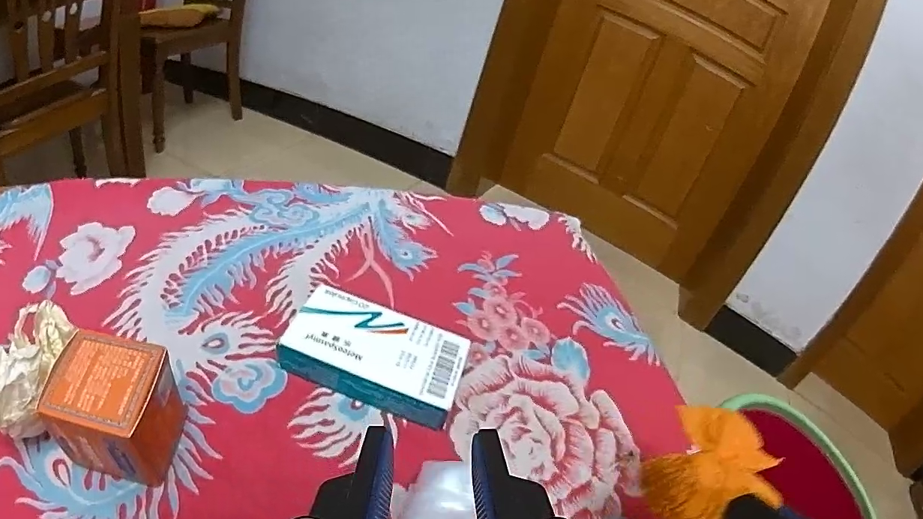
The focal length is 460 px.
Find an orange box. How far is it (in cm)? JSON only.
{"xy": [111, 405], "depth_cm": 14.0}
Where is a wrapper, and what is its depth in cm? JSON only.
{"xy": [49, 327], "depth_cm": 15.5}
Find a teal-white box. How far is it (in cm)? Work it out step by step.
Location: (349, 344)
Opposite edges: (289, 322), (457, 386)
Size in the image = √((457 - 289)² + (386 - 322)²) = 180 px
Real size ≈ 8.9 cm
Depth = focal length · real size / size in the image = 460 · 8.9 / 180 = 22.7 cm
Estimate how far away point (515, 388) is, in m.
0.256
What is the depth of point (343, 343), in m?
0.224
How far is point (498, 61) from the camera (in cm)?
118.8
